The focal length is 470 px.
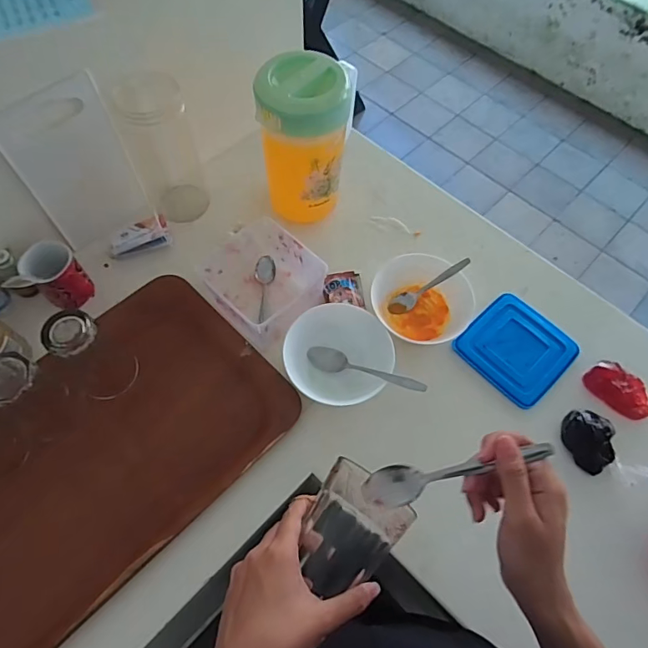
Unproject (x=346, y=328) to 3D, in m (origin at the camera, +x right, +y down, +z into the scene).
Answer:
(0.031, 0.007, 0.664)

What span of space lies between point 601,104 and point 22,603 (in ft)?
8.211

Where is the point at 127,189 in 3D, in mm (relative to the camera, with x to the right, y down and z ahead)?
(-306, -208, 727)

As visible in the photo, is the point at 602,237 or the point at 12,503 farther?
the point at 602,237

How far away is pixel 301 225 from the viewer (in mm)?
785

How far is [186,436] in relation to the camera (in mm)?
620

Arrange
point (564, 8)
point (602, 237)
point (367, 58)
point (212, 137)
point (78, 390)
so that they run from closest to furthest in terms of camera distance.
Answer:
point (78, 390) < point (212, 137) < point (602, 237) < point (564, 8) < point (367, 58)

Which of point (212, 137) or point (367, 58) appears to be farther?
point (367, 58)

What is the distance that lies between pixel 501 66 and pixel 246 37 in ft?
6.171

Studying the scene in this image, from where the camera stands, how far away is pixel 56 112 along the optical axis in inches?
23.18

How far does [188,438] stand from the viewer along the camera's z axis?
2.031 ft

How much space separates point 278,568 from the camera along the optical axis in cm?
32.4

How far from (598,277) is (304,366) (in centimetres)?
142.8

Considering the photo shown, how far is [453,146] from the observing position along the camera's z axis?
1.925m

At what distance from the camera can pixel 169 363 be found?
0.651 meters

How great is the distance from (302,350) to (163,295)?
0.220 m

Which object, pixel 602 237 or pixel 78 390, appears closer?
pixel 78 390

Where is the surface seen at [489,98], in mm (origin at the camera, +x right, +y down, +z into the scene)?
(722, -981, 2039)

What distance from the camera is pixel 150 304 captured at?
0.672 m

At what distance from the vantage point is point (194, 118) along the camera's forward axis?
72.9 cm

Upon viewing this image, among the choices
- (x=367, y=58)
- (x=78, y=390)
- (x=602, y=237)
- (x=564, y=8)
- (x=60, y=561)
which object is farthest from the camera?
(x=367, y=58)

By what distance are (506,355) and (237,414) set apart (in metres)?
0.385

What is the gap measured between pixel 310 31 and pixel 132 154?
3.776ft
